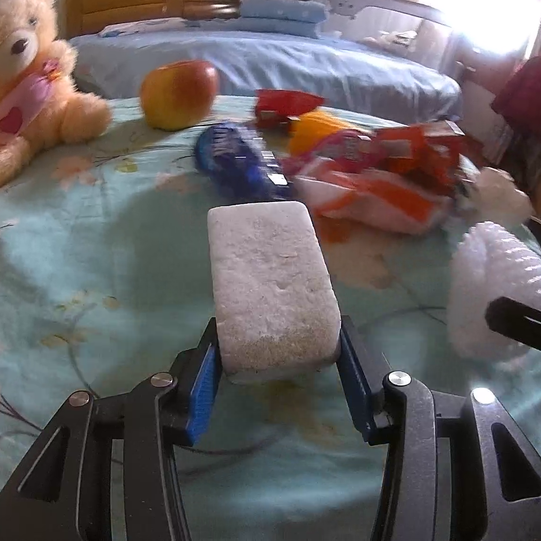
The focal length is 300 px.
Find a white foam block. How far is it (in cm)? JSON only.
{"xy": [277, 311], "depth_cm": 9.2}
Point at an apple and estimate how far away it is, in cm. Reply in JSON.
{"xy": [177, 93], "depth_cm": 21.2}
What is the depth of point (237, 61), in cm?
40.8
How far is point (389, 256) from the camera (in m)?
0.188
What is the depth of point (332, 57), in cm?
58.0
